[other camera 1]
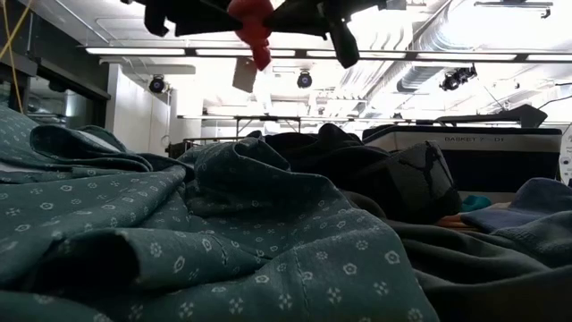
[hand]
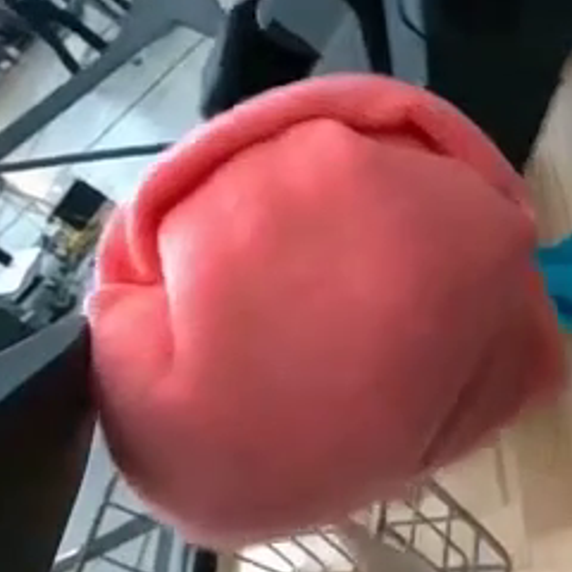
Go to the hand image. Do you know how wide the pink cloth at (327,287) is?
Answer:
0.059 metres
